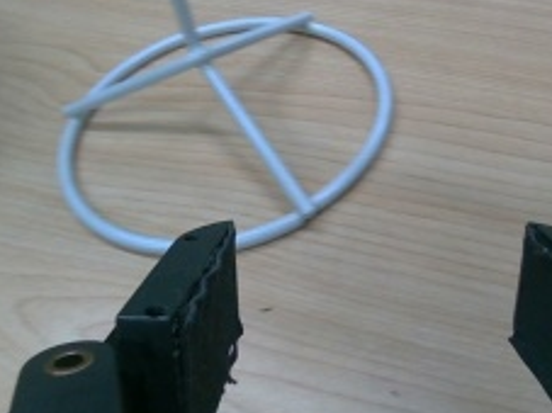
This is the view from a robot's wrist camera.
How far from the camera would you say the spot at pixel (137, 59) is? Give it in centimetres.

about 25.9 centimetres

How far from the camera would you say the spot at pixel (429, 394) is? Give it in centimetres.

about 13.4 centimetres

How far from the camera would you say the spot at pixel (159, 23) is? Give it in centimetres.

about 28.3 centimetres

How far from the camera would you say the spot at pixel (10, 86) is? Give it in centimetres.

about 27.1 centimetres

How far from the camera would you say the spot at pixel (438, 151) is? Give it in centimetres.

about 18.7 centimetres

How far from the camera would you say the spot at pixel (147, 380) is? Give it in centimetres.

about 7.1 centimetres

